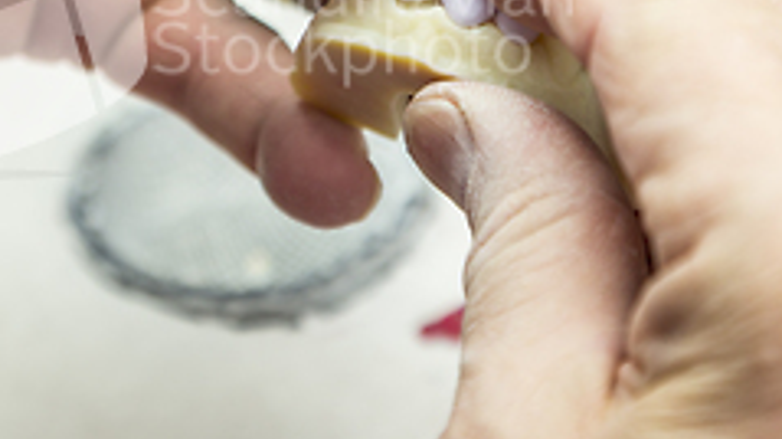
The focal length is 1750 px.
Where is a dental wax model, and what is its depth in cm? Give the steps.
Location: (430, 47)
Edge pixels: (309, 31), (584, 67)
Size in pixels = sqrt((584 - 309)^2 + (67 - 31)^2) = 277 px
Physical size: about 4.0 cm
Distance from the camera = focal length * physical size / size in pixels = 1750 * 4.0 / 277 = 25.3 cm
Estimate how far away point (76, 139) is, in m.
0.343
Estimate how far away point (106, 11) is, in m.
0.328
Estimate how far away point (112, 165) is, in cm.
33.8
